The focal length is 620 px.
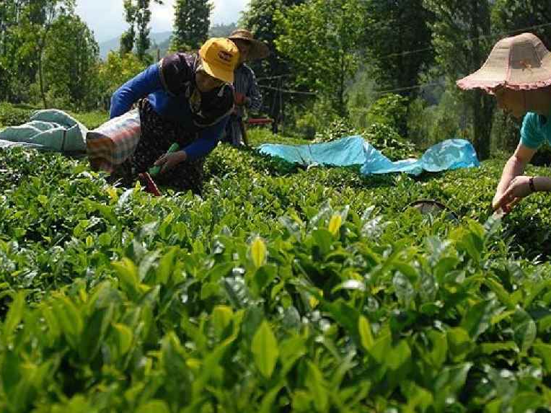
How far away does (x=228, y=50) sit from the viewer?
4.41m

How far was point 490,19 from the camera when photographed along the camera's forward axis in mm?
28171

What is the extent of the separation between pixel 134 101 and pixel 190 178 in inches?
31.8

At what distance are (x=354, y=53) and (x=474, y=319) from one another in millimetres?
29216

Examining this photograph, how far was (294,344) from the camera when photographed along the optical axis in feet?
4.11

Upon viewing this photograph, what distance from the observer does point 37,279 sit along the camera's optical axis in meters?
2.12

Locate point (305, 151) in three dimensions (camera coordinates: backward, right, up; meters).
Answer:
(-10.15, 0.49, 0.89)

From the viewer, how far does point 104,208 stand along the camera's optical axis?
2854mm

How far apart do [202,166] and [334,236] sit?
12.2 feet

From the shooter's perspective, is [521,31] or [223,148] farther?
[521,31]

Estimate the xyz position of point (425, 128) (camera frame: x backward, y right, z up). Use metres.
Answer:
(-50.07, 12.01, 6.22)

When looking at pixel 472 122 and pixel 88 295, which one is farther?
pixel 472 122

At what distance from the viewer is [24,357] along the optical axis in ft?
4.01

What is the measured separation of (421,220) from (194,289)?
1839 millimetres

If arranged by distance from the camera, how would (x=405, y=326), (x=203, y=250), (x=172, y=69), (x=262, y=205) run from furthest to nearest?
(x=172, y=69)
(x=262, y=205)
(x=203, y=250)
(x=405, y=326)

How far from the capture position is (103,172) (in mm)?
3901

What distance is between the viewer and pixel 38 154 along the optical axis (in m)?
4.19

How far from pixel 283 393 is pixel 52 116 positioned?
528 centimetres

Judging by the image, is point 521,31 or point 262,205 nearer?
point 262,205

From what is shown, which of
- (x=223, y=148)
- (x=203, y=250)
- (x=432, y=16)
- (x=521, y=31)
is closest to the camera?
(x=203, y=250)

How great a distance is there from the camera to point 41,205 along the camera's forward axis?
10.3 ft

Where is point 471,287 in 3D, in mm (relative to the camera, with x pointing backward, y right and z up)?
(-1699, 530, -221)

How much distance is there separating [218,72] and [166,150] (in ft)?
3.48
